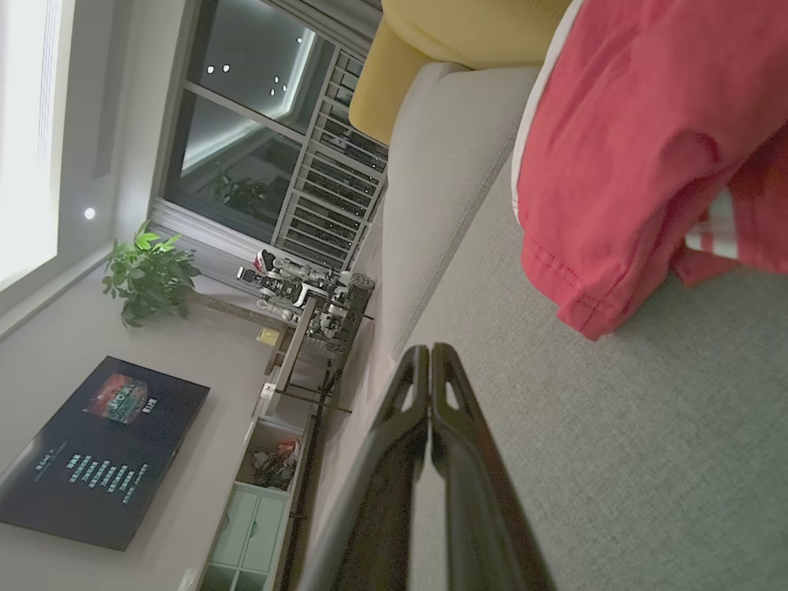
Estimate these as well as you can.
To be horizontally centred in the photo, the red cloth seen at (774, 90) would need to move left.
Vertical direction in the photo, the television to the red cloth seen at (774, 90): up.
Relative to the television, the red cloth seen at (774, 90) is on the right in the image.
Distance to the camera of the red cloth seen at (774, 90), compared with the television: closer.
